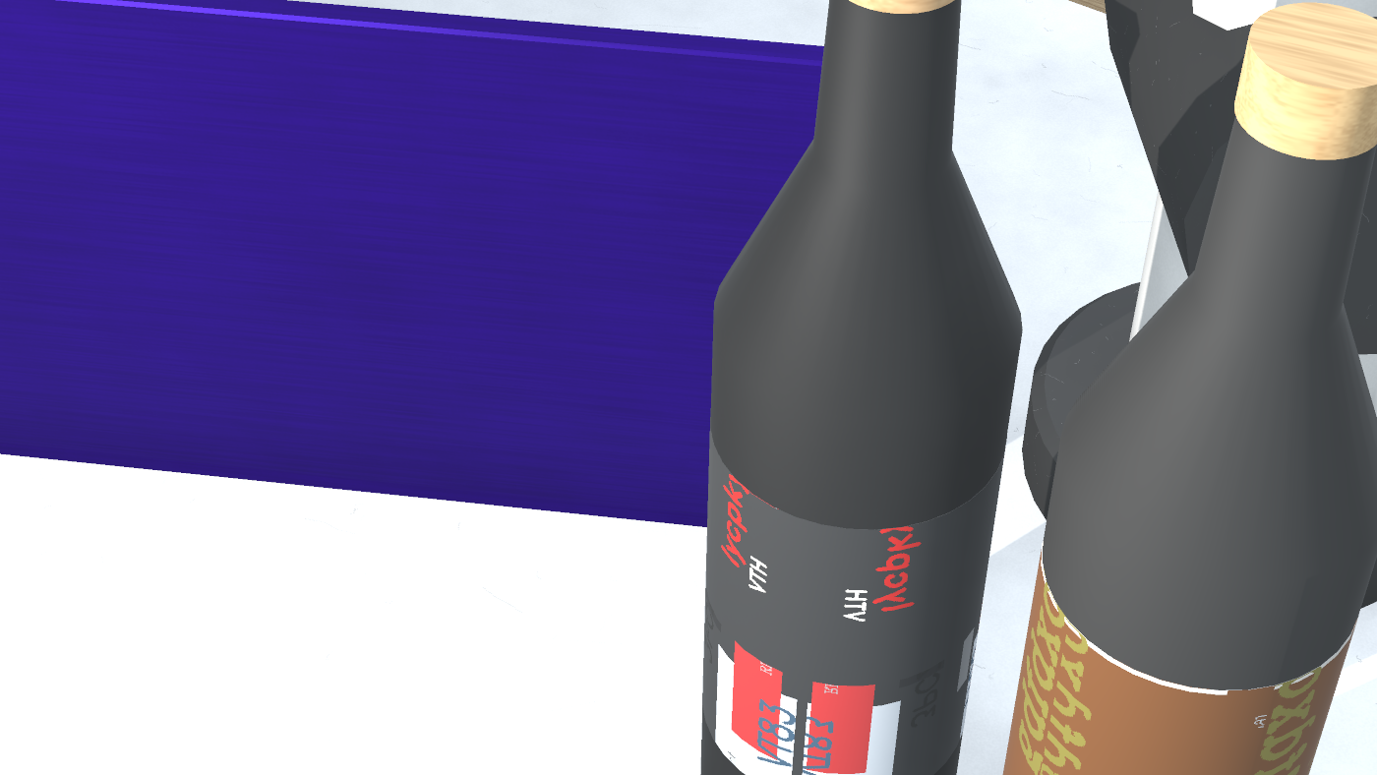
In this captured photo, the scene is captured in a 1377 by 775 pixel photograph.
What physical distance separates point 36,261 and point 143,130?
7.5cm

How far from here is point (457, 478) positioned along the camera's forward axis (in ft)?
2.519

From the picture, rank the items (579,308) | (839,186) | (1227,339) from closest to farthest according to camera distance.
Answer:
(1227,339) → (839,186) → (579,308)

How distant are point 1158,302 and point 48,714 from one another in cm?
36.7

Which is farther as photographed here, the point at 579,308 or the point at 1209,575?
the point at 579,308

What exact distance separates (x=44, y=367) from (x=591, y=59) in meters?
0.239

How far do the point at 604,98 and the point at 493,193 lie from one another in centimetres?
5.2

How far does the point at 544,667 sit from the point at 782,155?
0.190m

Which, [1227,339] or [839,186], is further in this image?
[839,186]

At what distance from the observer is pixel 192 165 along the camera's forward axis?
672 millimetres

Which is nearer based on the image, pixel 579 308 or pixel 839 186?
pixel 839 186

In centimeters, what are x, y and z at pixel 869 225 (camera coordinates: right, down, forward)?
(4.1, -3.7, 52.5)

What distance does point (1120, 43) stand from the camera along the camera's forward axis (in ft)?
2.322

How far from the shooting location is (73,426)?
77.4cm

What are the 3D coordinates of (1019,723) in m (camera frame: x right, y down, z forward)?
(0.085, 0.086, 0.592)

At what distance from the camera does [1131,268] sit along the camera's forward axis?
2.875 ft

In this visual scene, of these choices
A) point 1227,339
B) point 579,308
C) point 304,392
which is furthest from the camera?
point 304,392

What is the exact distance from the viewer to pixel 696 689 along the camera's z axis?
2.366 feet

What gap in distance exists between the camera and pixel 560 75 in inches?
24.68

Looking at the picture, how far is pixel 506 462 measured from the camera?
758mm

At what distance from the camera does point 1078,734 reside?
560mm

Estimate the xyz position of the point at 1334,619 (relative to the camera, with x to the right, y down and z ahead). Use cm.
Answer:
(14.6, 5.2, 52.4)

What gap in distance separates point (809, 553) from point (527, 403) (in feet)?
0.598
